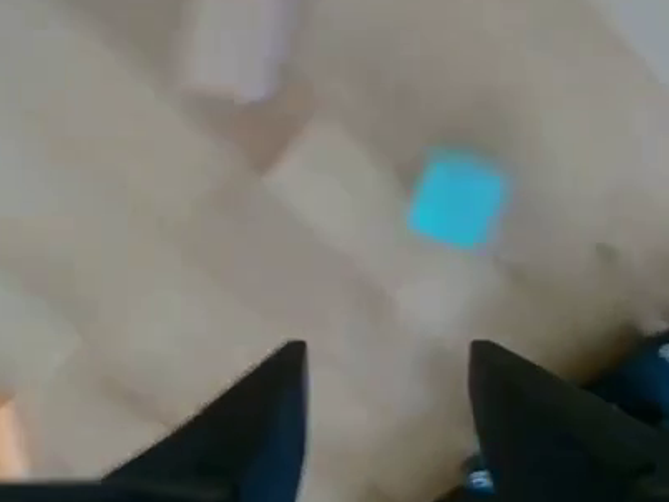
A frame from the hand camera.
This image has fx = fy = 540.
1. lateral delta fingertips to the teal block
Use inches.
Right by 1.5 in
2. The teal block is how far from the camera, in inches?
9.0 in
